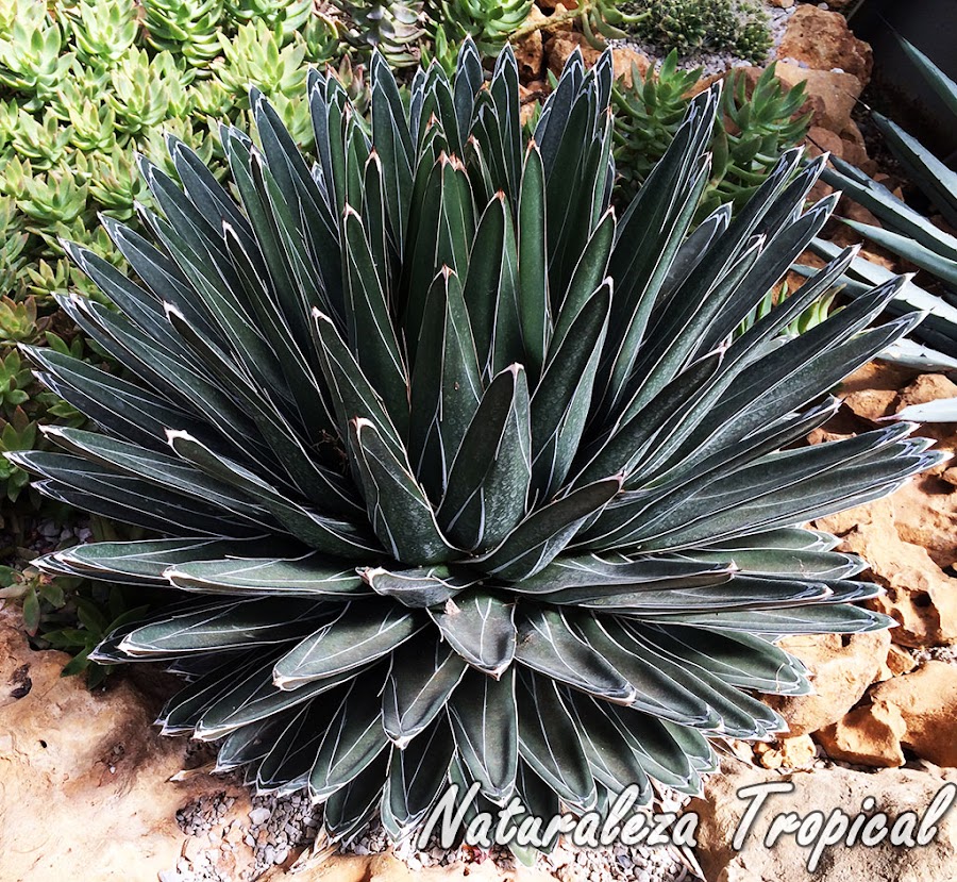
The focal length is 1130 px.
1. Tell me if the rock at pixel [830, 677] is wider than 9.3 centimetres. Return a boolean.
False
